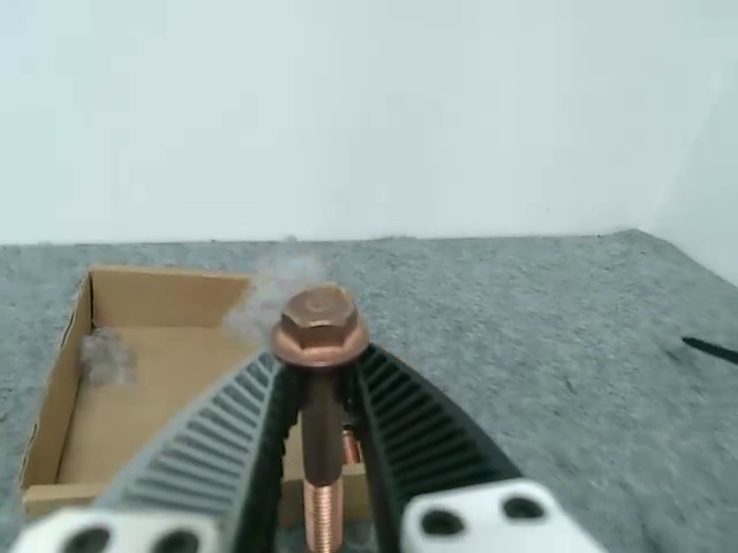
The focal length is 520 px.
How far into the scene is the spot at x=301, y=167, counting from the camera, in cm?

43 centimeters.

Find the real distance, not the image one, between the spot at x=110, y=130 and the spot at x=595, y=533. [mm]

383 millimeters.

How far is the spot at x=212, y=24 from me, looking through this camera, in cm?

35 centimeters.

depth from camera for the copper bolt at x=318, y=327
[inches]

5 inches.

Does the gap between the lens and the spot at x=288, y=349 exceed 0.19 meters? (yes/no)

No.

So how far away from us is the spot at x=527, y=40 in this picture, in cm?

45 centimeters.

